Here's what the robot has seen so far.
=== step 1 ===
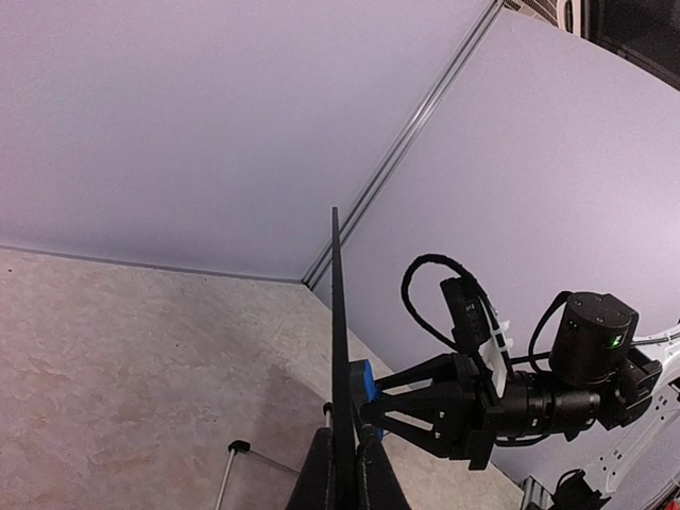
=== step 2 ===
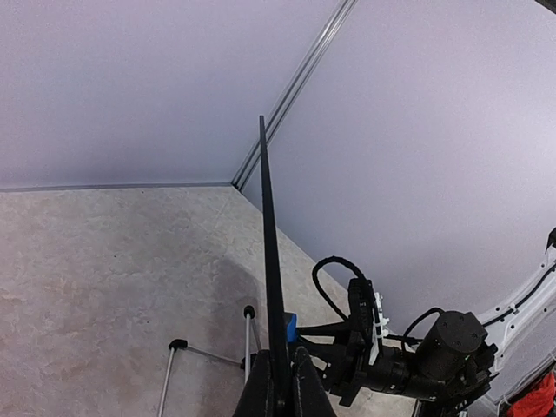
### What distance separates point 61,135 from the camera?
43.2cm

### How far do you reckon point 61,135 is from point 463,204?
84.2cm

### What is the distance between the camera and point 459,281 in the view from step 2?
64.2cm

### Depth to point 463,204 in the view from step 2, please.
62.8cm

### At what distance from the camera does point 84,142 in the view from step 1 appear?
41.0cm

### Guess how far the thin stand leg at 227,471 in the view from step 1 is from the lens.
32.9cm

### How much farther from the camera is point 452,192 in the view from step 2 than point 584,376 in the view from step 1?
40.5cm

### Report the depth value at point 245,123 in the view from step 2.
80.5cm

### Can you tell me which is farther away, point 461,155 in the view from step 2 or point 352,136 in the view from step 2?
point 352,136 in the view from step 2

